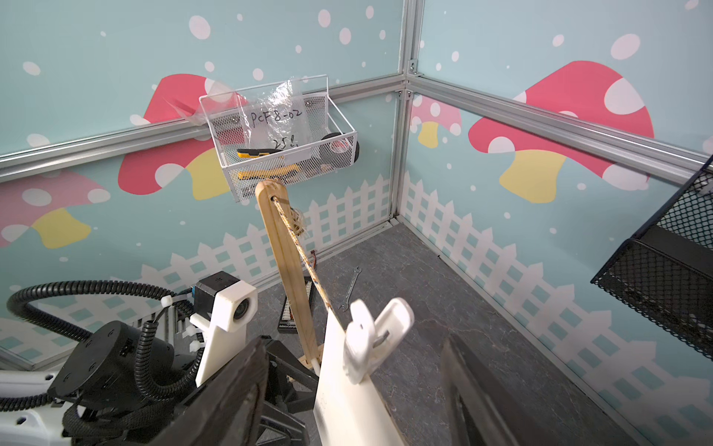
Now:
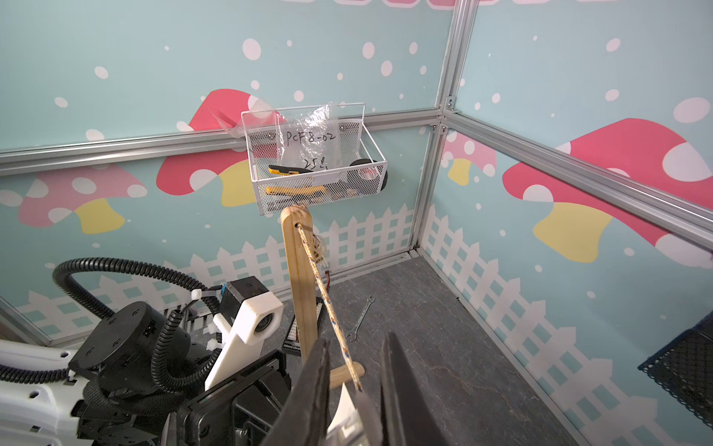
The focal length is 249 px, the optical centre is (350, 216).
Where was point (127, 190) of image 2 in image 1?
[87, 196]
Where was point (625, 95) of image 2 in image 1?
[569, 39]
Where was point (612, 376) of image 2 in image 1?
[575, 298]
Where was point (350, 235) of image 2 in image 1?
[330, 212]
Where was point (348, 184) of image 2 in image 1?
[321, 160]
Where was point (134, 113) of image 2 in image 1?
[79, 110]
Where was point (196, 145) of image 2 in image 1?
[155, 138]
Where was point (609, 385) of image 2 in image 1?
[572, 307]
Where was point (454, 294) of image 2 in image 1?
[435, 253]
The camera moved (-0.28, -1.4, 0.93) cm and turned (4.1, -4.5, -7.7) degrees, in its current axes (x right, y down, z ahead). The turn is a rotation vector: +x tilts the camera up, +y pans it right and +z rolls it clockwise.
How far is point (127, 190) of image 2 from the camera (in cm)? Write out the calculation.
In image 1: (87, 196)
Lens distortion: small
Without the rotation = (87, 196) rotated by (-4.1, 4.5, 7.7) degrees = (130, 184)
Shift in y = 184 - 190 = -6 px, too small to triangulate
Estimated depth ≈ 47.8 cm
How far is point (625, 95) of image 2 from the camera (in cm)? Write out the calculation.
In image 1: (569, 39)
Lens distortion: small, but non-square pixels can throw off triangulation
Estimated depth ≈ 35.8 cm
